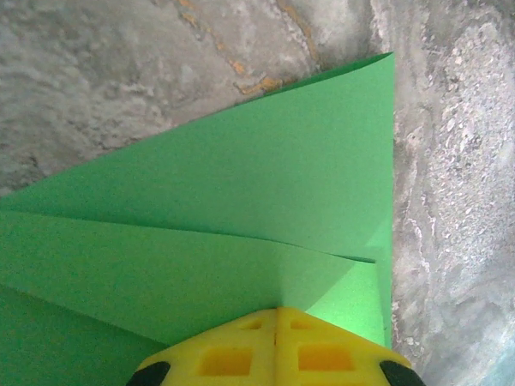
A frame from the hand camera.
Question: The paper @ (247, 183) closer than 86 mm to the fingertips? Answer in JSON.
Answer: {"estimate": true}

